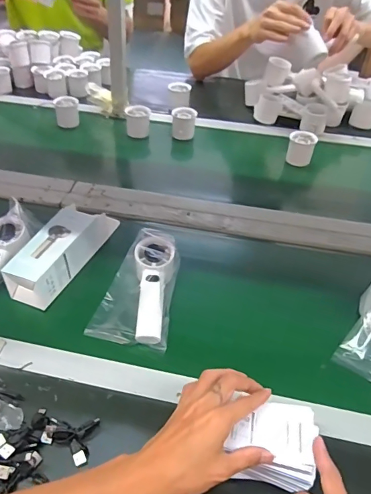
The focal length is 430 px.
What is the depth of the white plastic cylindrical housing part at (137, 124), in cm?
100.2
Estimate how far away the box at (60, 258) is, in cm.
66.0
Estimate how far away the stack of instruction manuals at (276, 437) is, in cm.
44.8
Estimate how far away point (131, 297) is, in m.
0.58
